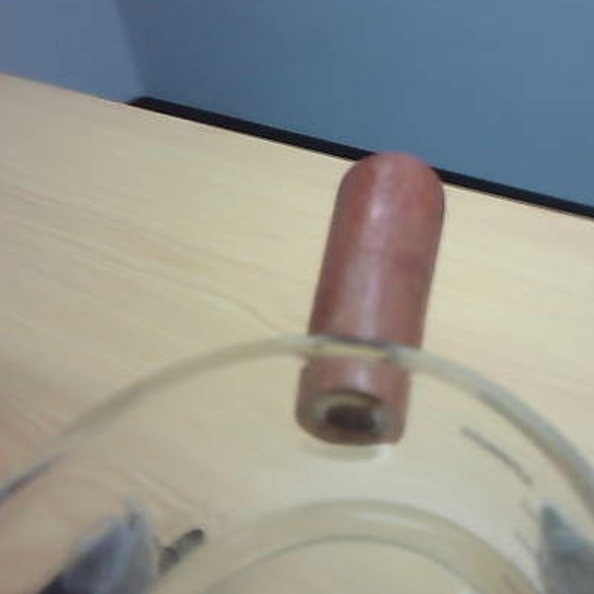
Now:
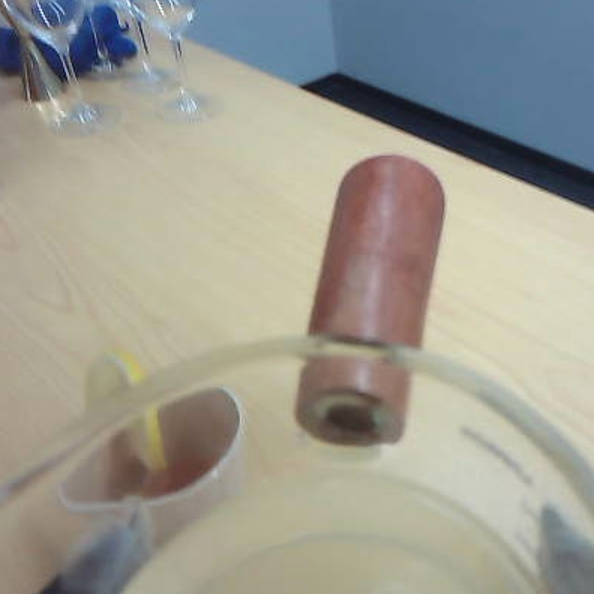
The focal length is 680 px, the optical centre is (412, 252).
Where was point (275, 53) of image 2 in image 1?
[71, 82]
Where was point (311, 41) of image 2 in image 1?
[111, 67]
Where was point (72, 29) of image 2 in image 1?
out of view
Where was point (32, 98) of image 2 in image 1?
out of view
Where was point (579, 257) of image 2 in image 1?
[322, 198]
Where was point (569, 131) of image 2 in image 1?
[381, 126]
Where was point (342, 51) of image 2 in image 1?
[147, 75]
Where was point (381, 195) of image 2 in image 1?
moved
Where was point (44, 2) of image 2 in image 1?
out of view
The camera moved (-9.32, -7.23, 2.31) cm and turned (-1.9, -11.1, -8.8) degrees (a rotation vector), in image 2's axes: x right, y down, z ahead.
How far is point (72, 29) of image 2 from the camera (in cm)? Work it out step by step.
Same point in image 1: out of view, so can't triangulate
Depth ≈ 73.2 cm
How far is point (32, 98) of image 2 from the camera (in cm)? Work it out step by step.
Same point in image 1: out of view, so can't triangulate
Depth ≈ 84.5 cm
